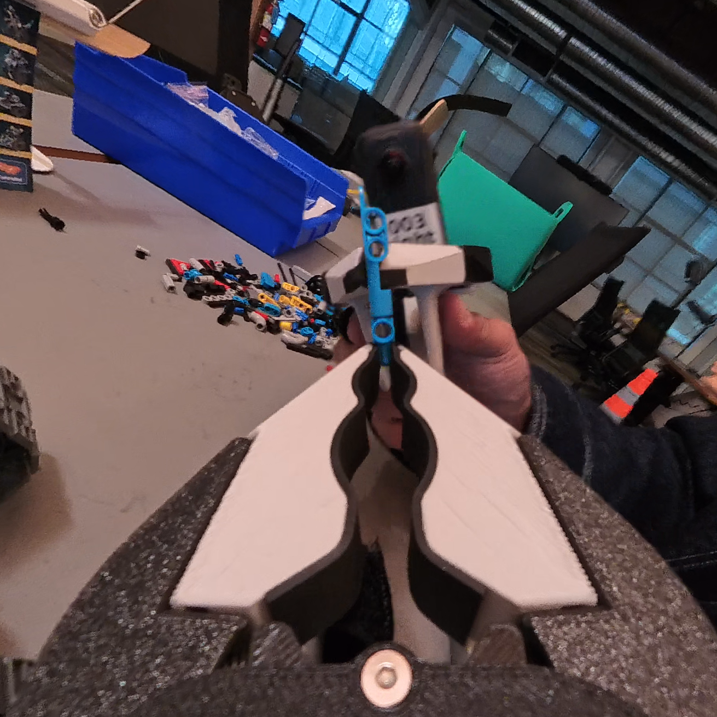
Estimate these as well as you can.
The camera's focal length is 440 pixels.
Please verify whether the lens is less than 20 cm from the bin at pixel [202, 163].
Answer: no
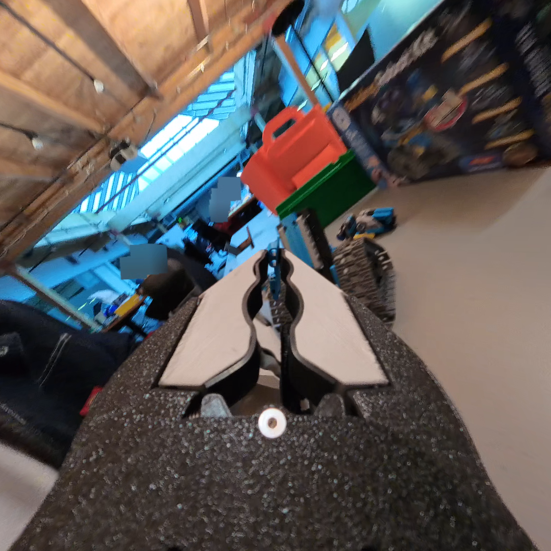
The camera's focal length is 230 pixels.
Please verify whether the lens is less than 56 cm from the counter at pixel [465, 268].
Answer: yes
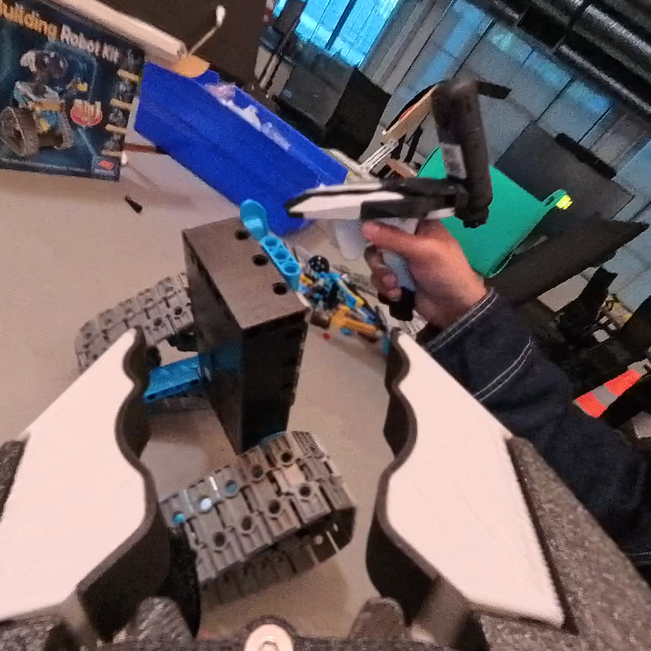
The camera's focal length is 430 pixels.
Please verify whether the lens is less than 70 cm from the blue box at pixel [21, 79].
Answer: yes
